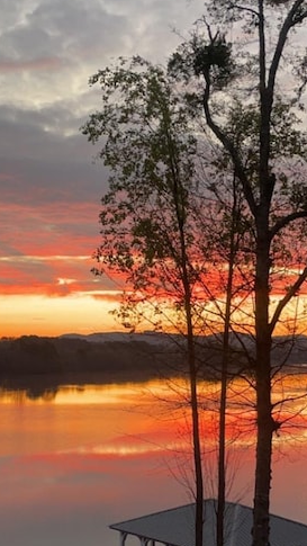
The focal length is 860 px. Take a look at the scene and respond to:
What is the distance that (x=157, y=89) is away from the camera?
1744 cm

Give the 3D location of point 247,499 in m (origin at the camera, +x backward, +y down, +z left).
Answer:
(-44.27, 11.97, -5.01)

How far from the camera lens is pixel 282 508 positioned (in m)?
43.6

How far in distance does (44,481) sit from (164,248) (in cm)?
3870

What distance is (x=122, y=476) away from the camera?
56152 mm

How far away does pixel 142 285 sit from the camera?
58.1ft

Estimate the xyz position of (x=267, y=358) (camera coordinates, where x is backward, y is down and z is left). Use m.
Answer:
(-12.65, 1.27, -1.69)

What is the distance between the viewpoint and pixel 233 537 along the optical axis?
25526mm

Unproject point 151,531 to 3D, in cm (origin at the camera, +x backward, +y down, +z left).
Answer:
(-2762, 856, 10)

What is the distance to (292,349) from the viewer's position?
49.1ft

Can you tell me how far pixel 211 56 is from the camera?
46.4ft

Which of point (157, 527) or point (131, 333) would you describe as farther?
point (157, 527)

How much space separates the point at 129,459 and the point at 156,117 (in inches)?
1962

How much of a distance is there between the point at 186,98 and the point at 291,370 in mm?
4906

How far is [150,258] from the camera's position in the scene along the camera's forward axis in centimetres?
1748

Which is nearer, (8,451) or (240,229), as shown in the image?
(240,229)

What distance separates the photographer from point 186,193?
1733cm

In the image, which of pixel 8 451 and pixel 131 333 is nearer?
pixel 131 333

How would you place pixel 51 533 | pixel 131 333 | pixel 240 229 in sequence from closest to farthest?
1. pixel 240 229
2. pixel 131 333
3. pixel 51 533

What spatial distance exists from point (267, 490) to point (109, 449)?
57.7m

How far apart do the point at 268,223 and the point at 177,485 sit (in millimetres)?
43324

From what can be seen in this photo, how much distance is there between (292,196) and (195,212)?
13.3ft

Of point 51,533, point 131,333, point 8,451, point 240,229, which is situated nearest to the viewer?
point 240,229
